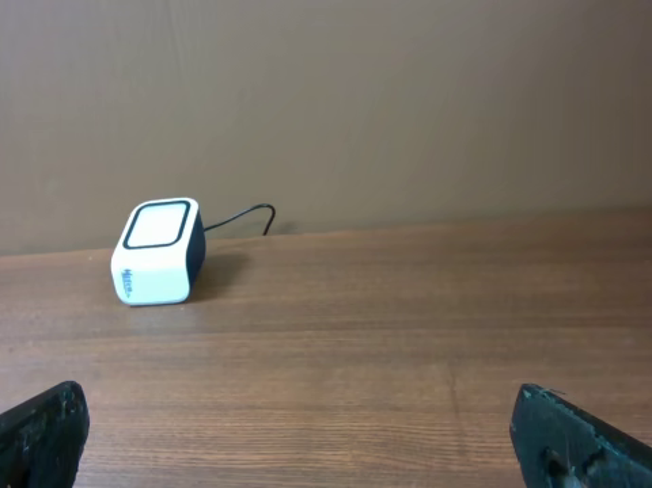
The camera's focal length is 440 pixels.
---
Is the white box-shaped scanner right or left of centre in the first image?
left
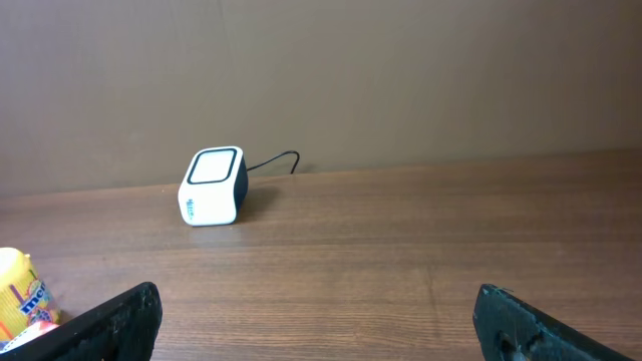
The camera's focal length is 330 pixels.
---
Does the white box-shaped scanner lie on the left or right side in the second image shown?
left
